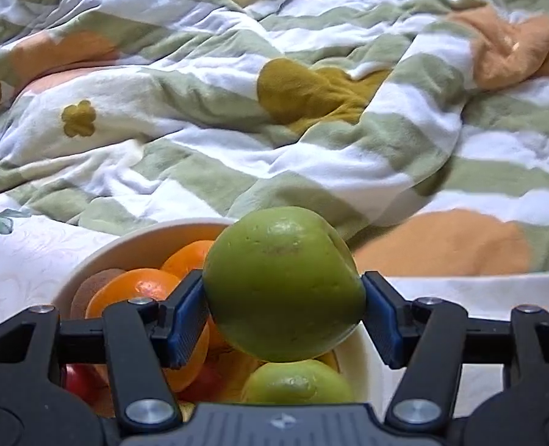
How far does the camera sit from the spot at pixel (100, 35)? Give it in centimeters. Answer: around 74.4 cm
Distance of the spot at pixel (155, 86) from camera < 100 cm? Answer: yes
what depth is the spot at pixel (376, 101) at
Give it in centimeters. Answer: around 52.6 cm
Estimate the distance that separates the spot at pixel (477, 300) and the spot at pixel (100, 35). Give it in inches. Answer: around 30.2 in
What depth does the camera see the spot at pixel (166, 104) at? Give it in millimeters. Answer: around 646 mm
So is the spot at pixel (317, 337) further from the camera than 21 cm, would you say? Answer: no
